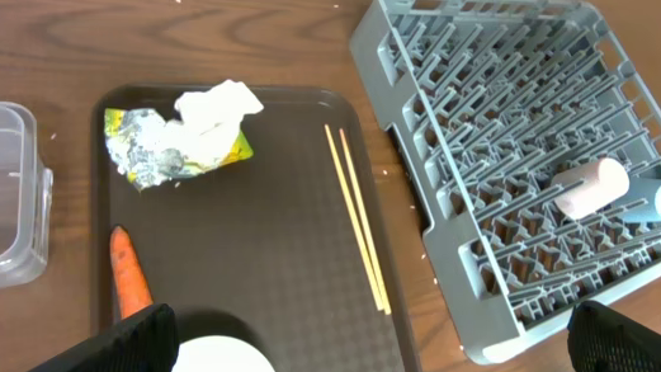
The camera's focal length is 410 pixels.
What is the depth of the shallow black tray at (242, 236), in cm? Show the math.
Physical size: about 30.5 cm
Edges: (94, 245), (388, 245)
Size in pixels = 388 - 94 = 294 px
Depth = focal length * physical size / size in pixels = 410 * 30.5 / 294 = 42.5 cm
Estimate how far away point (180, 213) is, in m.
0.427
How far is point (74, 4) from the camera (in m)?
0.477
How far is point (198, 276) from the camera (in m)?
0.410
